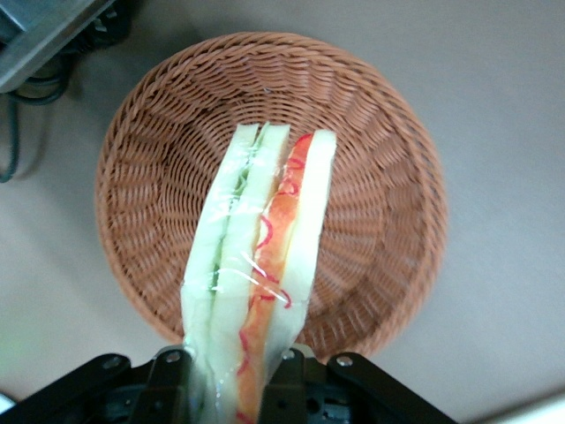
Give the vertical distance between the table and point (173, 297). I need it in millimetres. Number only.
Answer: 32
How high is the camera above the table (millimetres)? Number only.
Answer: 318
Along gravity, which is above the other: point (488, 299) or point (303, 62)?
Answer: point (303, 62)
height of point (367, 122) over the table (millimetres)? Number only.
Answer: 34
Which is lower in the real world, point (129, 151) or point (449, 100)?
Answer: point (449, 100)
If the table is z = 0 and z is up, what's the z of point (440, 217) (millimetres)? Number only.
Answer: 57
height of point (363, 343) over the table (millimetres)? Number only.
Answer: 58
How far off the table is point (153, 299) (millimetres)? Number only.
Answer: 46
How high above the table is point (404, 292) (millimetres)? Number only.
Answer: 54
